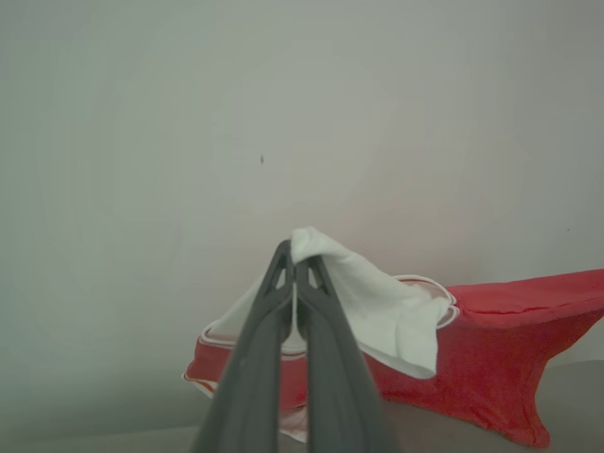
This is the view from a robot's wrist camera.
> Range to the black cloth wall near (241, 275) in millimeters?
This photo doesn't show any black cloth wall.
> Please tell me the depth of point (470, 80) as seen from the camera. I need it in millimeters.
Depth: 342 mm.
> Where in the image do you see a pale wall, and how far from the camera (in millimeters)?
(204, 126), 286 mm
